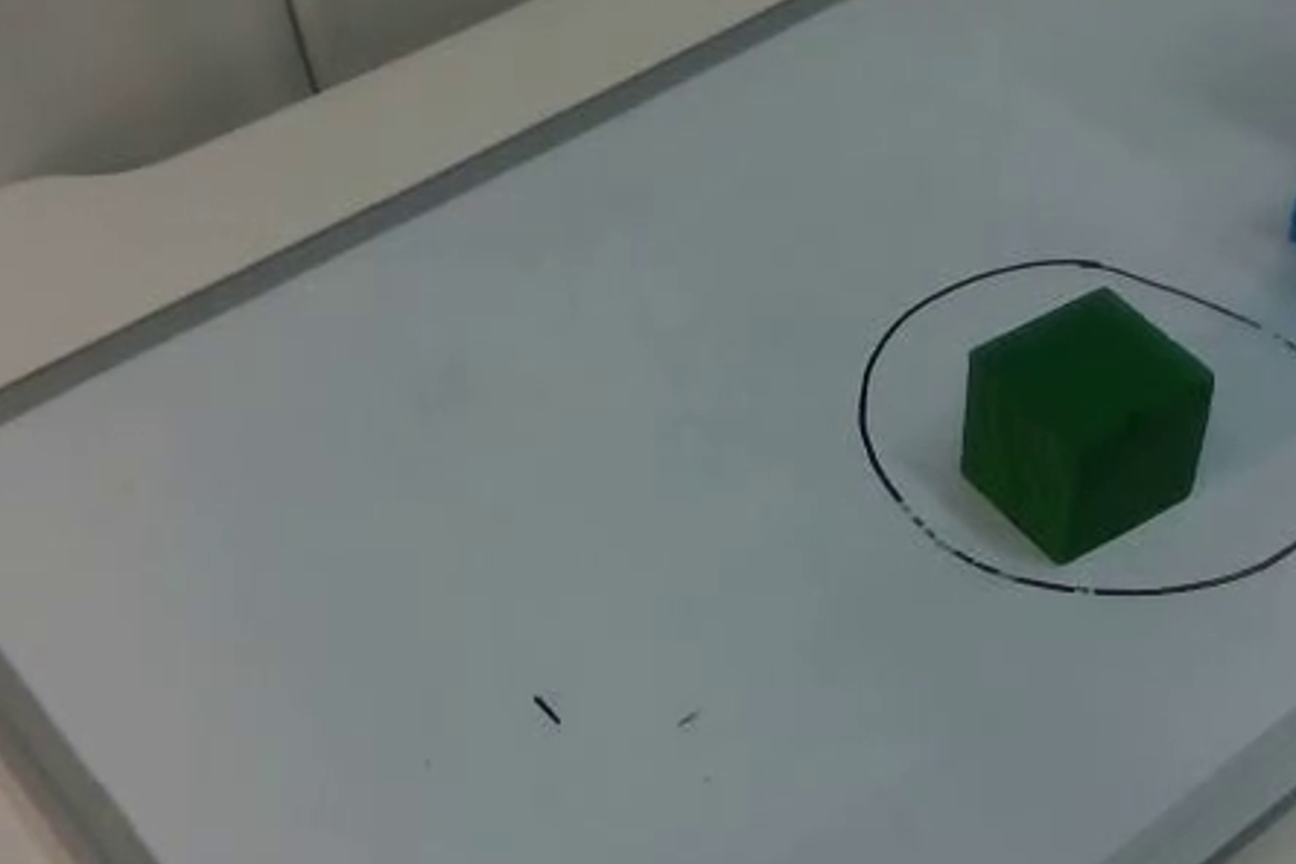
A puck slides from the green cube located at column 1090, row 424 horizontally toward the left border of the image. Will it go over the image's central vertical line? yes
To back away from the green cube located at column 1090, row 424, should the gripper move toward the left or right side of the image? left
